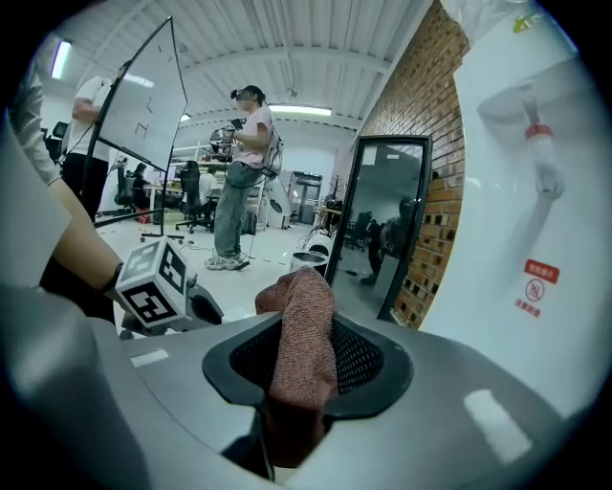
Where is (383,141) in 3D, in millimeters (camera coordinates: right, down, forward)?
(378, -496, 583)

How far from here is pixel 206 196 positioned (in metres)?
2.070

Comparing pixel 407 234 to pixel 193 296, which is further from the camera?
pixel 407 234

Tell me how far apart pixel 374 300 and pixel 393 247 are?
0.283m

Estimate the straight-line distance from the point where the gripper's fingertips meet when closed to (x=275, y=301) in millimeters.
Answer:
24

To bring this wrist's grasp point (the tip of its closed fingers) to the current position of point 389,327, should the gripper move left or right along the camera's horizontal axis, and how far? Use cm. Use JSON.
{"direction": "right", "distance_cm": 5.5}

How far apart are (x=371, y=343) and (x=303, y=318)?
0.041 meters

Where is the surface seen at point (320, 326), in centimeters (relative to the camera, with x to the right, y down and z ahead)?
(0.8, 5.3, 8.1)

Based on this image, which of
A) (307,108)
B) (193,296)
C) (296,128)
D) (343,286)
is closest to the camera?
(193,296)

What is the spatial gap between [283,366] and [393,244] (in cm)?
66.9

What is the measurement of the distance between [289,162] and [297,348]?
4.118m

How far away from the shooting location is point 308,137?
10.735ft

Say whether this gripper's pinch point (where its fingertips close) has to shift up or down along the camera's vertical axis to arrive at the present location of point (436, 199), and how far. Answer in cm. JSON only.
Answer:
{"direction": "up", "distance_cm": 25.9}

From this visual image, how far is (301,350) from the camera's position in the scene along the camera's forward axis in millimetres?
76

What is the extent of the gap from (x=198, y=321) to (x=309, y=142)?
4.152 meters

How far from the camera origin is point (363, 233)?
689mm

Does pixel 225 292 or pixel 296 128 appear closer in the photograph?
pixel 225 292

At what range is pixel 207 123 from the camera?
2730 millimetres

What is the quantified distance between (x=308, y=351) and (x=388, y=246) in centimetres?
65.8

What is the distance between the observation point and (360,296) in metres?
0.700

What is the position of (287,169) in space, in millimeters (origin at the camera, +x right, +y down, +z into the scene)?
(-549, -1907, 3615)

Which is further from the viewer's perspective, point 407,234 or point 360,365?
point 407,234

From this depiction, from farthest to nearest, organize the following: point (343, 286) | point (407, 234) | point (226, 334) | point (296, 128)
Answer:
point (296, 128) > point (343, 286) > point (407, 234) > point (226, 334)

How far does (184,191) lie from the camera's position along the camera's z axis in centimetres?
183.0

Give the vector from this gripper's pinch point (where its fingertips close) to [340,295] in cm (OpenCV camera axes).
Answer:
(19.3, 25.3, 66.3)

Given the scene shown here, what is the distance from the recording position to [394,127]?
1.044 metres

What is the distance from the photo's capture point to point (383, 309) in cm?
59.6
